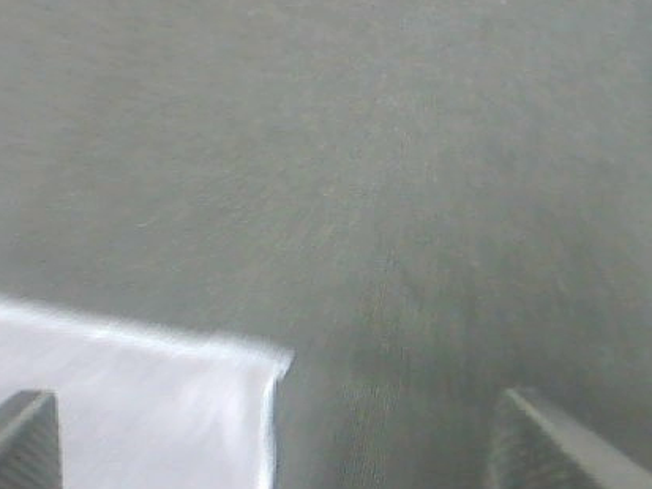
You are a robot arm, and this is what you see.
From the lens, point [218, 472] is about thirty-one centimetres away.
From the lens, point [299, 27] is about forty-three centimetres away.
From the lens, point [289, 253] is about thirty-five centimetres away.
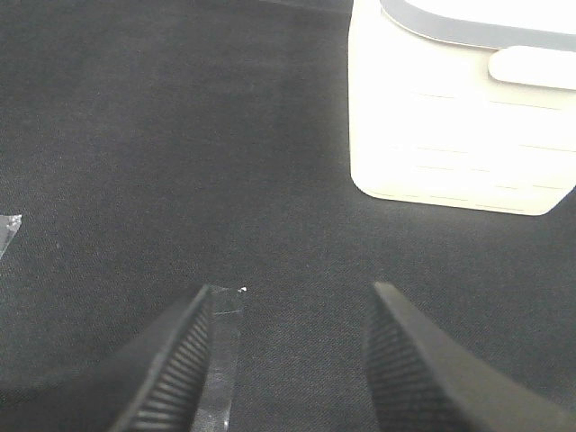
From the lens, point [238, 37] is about sixty-one centimetres away.
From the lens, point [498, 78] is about thirty-two centimetres away.
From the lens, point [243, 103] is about fifty-three centimetres away.
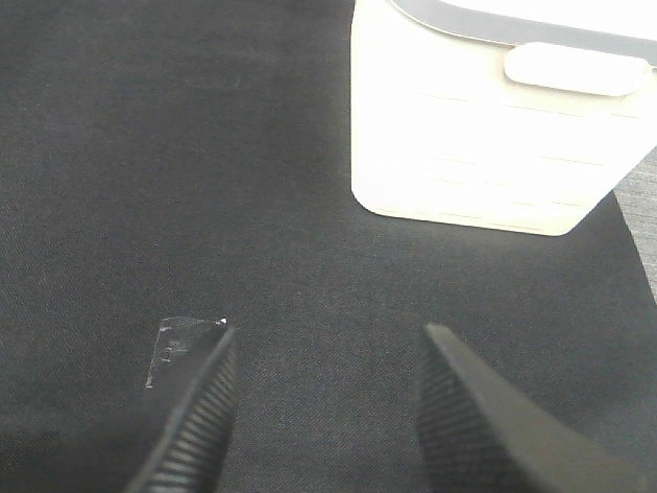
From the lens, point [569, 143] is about thirty-eight centimetres away.
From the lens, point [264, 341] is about thirty-eight centimetres away.
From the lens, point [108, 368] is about thirty-five centimetres away.
